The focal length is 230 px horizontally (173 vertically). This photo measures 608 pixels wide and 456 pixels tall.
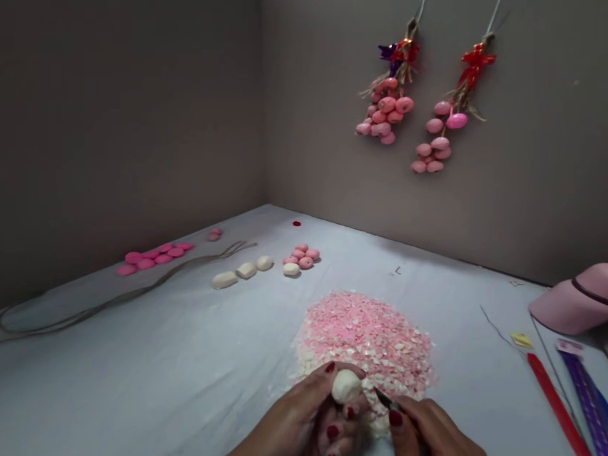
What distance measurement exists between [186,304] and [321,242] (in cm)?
29.2

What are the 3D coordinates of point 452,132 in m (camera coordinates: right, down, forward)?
(0.275, -0.236, 0.377)

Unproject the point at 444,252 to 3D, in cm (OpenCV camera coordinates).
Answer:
(34.7, 8.2, 51.4)

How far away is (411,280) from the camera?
0.436 metres

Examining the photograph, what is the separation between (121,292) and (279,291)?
0.233 metres

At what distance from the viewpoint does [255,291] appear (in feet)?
1.311

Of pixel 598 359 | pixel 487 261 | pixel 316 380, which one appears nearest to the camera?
pixel 316 380

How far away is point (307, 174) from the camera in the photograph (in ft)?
2.047

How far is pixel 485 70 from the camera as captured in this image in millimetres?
287

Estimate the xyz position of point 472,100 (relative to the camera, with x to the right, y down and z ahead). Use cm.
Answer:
(25.6, -25.9, 30.3)

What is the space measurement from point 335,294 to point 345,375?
6.91 inches

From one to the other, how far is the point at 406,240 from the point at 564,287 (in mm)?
299

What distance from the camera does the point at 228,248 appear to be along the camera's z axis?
1.638 feet

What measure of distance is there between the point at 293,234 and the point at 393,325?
33.5cm

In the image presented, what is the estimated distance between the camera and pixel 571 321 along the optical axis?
314 millimetres

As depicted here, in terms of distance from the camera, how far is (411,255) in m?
0.514

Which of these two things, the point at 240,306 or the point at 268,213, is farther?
the point at 268,213

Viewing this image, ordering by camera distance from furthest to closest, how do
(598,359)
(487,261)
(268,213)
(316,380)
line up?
1. (268,213)
2. (487,261)
3. (598,359)
4. (316,380)

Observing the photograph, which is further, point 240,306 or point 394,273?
point 394,273

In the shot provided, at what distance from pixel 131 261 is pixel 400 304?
1.598ft

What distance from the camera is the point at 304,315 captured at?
14.07 inches

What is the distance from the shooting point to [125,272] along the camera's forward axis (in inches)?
17.03

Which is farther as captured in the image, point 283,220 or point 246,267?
point 283,220
